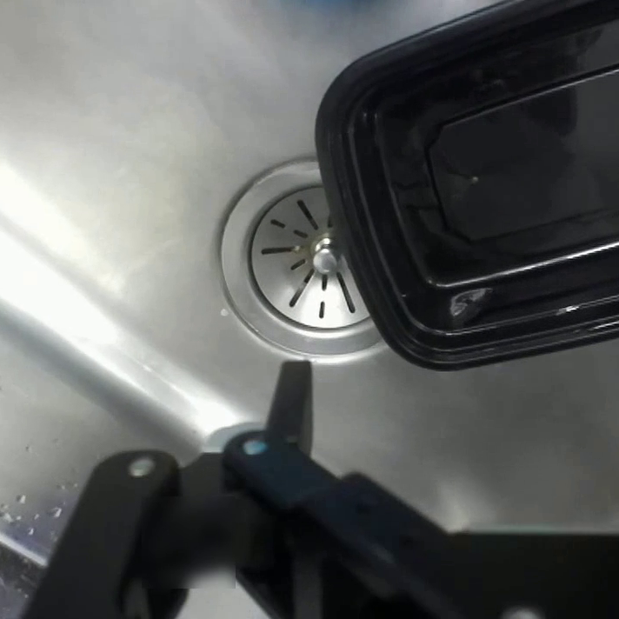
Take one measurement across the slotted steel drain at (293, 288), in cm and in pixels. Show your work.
Actual span ≈ 9.9 cm
Endpoints: (255, 183), (317, 354)
Apparent span = √((317 − 255)² + (354 − 183)²) = 182 px
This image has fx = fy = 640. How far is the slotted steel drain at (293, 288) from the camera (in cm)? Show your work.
Distance from the camera = focal length × actual span ÷ apparent span = 640 × 9.9 ÷ 182 = 34.8 cm
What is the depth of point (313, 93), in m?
0.29
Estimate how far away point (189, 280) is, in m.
0.34
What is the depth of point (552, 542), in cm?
9.4
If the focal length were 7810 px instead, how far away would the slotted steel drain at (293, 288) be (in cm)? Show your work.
Distance from the camera = focal length × actual span ÷ apparent span = 7810 × 9.9 ÷ 182 = 424.8 cm
